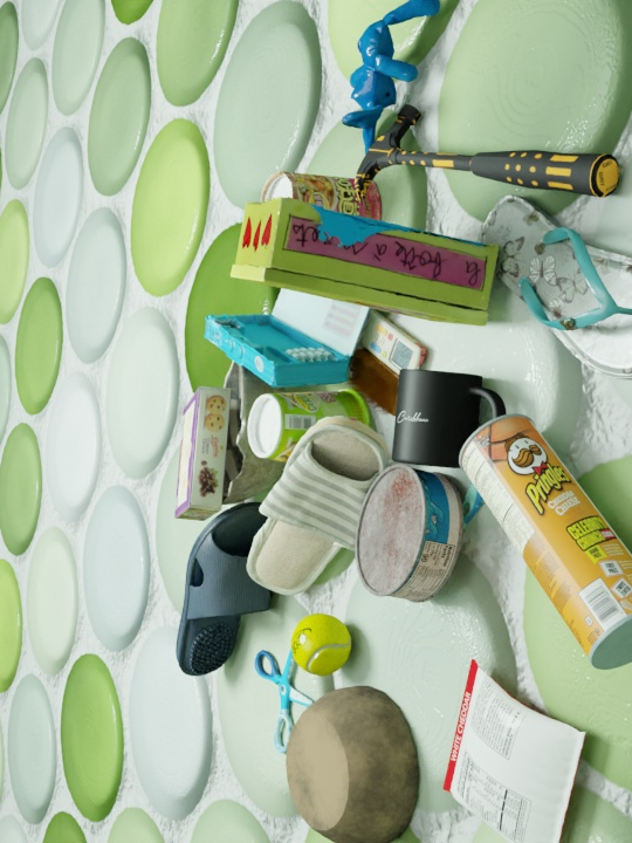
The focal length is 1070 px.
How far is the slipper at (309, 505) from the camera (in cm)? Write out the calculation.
Edges: (352, 419), (281, 595)
True span across the line of sight: about 20.4 cm
Span in the image = sqrt((352 - 281)^2 + (595 - 419)^2) = 190 px
Depth = focal length * true span / span in the image = 1070 * 20.4 / 190 = 114.9 cm
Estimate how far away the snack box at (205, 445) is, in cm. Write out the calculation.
Edges: (208, 387), (198, 519)
True span across the line of sight: about 16.0 cm
Span in the image = sqrt((208 - 198)^2 + (519 - 387)^2) = 132 px
Depth = focal length * true span / span in the image = 1070 * 16.0 / 132 = 129.7 cm
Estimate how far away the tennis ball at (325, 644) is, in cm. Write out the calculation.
Edges: (321, 613), (321, 676)
True span across the line of sight: about 6.8 cm
Span in the image = 676 - 613 = 63 px
Depth = focal length * true span / span in the image = 1070 * 6.8 / 63 = 115.5 cm
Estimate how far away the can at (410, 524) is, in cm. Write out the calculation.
Edges: (411, 467), (411, 601)
True span across the line of sight: about 13.1 cm
Span in the image = 601 - 467 = 134 px
Depth = focal length * true span / span in the image = 1070 * 13.1 / 134 = 104.6 cm
